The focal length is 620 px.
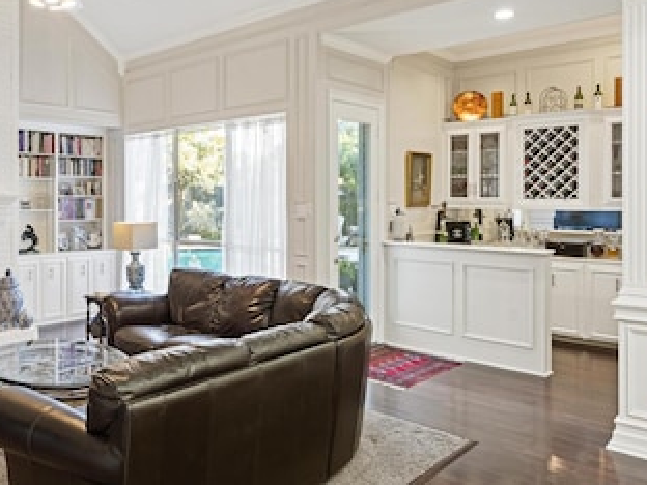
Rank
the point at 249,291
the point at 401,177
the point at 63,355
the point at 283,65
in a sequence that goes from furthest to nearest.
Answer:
1. the point at 401,177
2. the point at 283,65
3. the point at 249,291
4. the point at 63,355

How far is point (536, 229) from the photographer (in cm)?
716

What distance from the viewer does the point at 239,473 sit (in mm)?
2615

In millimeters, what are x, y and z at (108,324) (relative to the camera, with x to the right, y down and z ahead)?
(-1726, 656, 4789)

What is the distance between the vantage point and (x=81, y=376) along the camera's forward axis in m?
3.49

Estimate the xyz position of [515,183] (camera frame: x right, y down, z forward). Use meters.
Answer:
(1.95, -0.64, 6.92)

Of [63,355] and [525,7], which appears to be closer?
[63,355]

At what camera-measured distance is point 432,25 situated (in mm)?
5313

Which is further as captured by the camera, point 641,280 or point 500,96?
point 500,96

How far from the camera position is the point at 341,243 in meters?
5.93

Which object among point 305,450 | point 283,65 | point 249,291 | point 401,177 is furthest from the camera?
point 401,177

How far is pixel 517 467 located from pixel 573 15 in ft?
11.4

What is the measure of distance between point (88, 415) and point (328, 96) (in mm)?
4022

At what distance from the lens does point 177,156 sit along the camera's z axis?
22.1 ft

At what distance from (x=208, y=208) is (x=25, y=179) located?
7.01ft

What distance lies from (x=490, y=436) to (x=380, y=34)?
337cm

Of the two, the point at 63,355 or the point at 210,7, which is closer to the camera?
the point at 63,355

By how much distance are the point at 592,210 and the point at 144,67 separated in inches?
196

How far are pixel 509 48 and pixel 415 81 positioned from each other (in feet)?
3.48

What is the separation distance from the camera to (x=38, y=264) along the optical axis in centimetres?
632

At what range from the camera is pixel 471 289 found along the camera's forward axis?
227 inches

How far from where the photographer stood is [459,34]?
5579 millimetres

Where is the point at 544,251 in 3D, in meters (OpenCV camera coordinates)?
(1.74, 0.06, 5.43)
